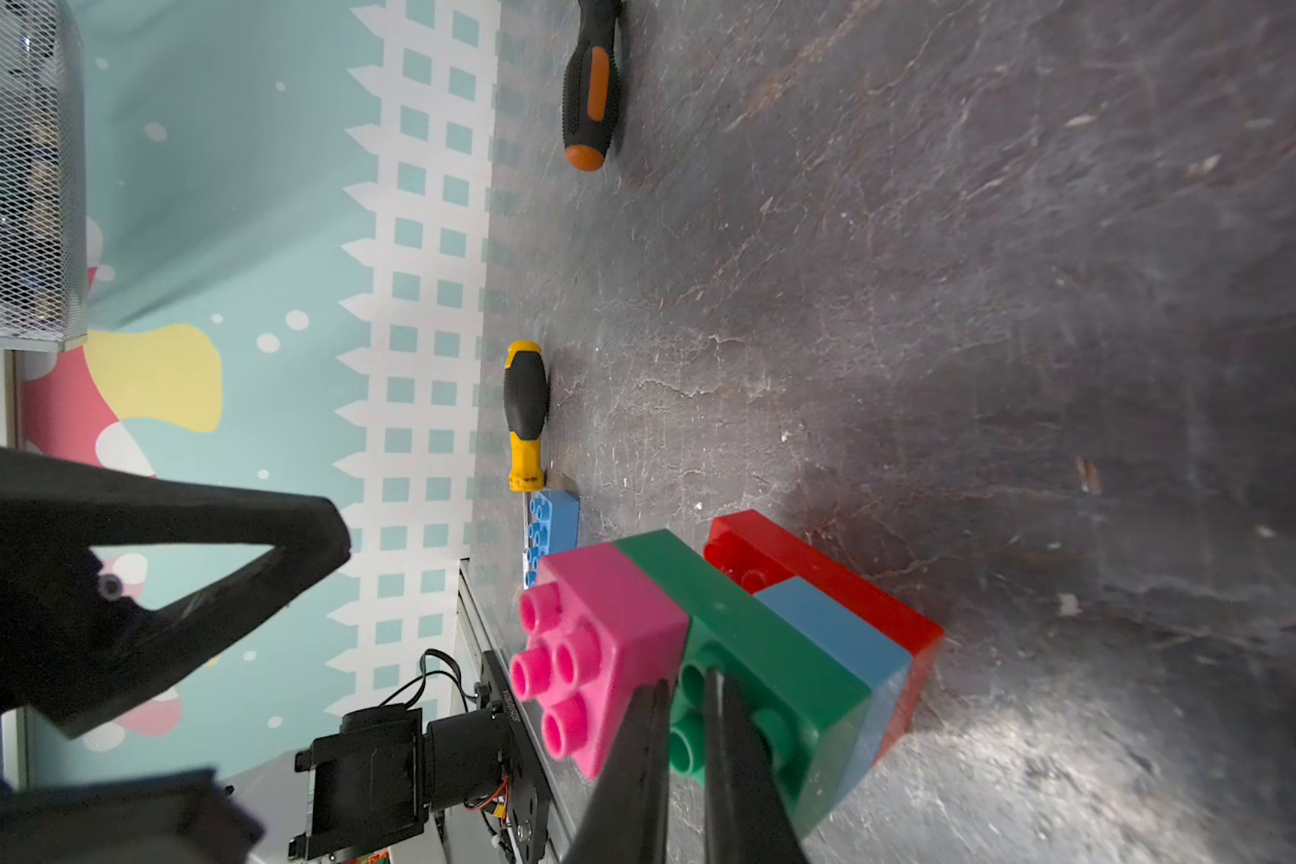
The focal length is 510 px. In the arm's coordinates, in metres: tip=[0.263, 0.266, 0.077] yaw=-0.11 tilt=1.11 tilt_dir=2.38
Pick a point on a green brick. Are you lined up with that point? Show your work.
Green brick: at (804, 694)
Going straight down, the gripper lands at: (684, 725)
Offset right in the image ≈ 0.020 m
Offset up in the image ≈ 0.009 m
Image right, in the arm's axes = (cos(yaw), sin(yaw)) = (cos(-0.11), sin(-0.11)) = (0.994, -0.110)
Image up, in the arm's axes = (-sin(yaw), cos(yaw)) = (0.110, 0.994)
Move = offset right × image right + offset up × image up = 0.020 × (0.994, -0.110) + 0.009 × (0.110, 0.994) = (0.021, 0.007) m
Goal = tip + move = (0.263, 0.266) + (0.021, 0.007) = (0.284, 0.273) m
Distance to move = √(0.021² + 0.007²) = 0.022 m
Lined up (within 0.02 m)? 0.022 ≥ 0.02, so no
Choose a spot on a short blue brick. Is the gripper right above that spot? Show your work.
Short blue brick: at (829, 626)
Going straight down, the gripper lands at: (684, 725)
Offset right in the image ≈ 0.007 m
Offset up in the image ≈ 0.015 m
Image right, in the arm's axes = (cos(yaw), sin(yaw)) = (cos(-0.11), sin(-0.11)) = (0.994, -0.110)
Image up, in the arm's axes = (-sin(yaw), cos(yaw)) = (0.110, 0.994)
Move = offset right × image right + offset up × image up = 0.007 × (0.994, -0.110) + 0.015 × (0.110, 0.994) = (0.009, 0.014) m
Goal = tip + move = (0.263, 0.266) + (0.009, 0.014) = (0.272, 0.280) m
Distance to move = √(0.009² + 0.014²) = 0.017 m
Lined up (within 0.02 m)? 0.017 < 0.02, so yes
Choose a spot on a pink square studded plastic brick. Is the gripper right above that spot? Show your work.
Pink square studded plastic brick: at (603, 626)
Going straight down, the gripper lands at: (684, 725)
Offset right in the image ≈ -0.002 m
Offset up in the image ≈ 0.018 m
Image right, in the arm's axes = (cos(yaw), sin(yaw)) = (cos(-0.11), sin(-0.11)) = (0.994, -0.110)
Image up, in the arm's axes = (-sin(yaw), cos(yaw)) = (0.110, 0.994)
Move = offset right × image right + offset up × image up = -0.002 × (0.994, -0.110) + 0.018 × (0.110, 0.994) = (0.000, 0.018) m
Goal = tip + move = (0.263, 0.266) + (0.000, 0.018) = (0.263, 0.284) m
Distance to move = √(0.000² + 0.018²) = 0.018 m
Lined up (within 0.02 m)? 0.018 < 0.02, so yes
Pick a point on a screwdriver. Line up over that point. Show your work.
Screwdriver: at (593, 83)
Going straight down, the gripper lands at: (684, 725)
Offset right in the image ≈ -0.164 m
Offset up in the image ≈ 0.254 m
Image right, in the arm's axes = (cos(yaw), sin(yaw)) = (cos(-0.11), sin(-0.11)) = (0.994, -0.110)
Image up, in the arm's axes = (-sin(yaw), cos(yaw)) = (0.110, 0.994)
Move = offset right × image right + offset up × image up = -0.164 × (0.994, -0.110) + 0.254 × (0.110, 0.994) = (-0.135, 0.271) m
Goal = tip + move = (0.263, 0.266) + (-0.135, 0.271) = (0.128, 0.537) m
Distance to move = √((-0.135)² + 0.271²) = 0.303 m
Lined up to begin with (within 0.02 m)? 0.303 ≥ 0.02, so no
